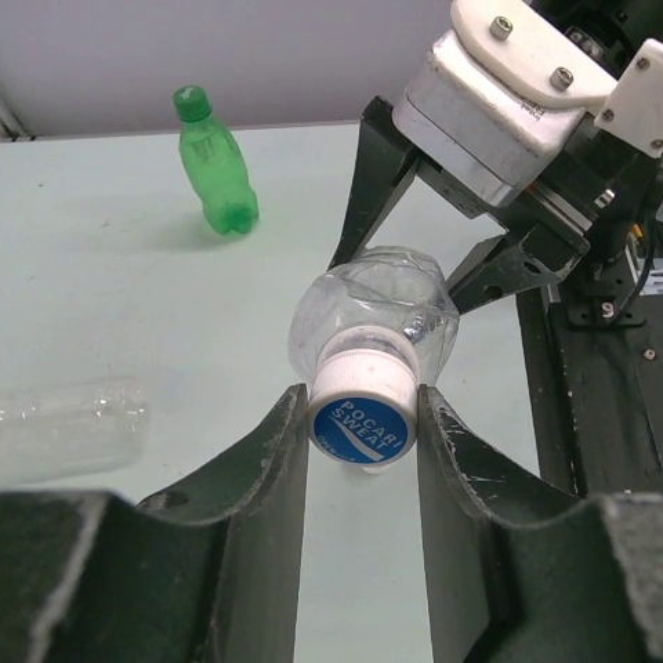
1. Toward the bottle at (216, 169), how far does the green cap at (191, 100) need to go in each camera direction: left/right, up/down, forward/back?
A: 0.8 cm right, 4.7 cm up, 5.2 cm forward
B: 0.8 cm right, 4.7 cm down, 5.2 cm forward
B
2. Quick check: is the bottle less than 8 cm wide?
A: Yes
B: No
A
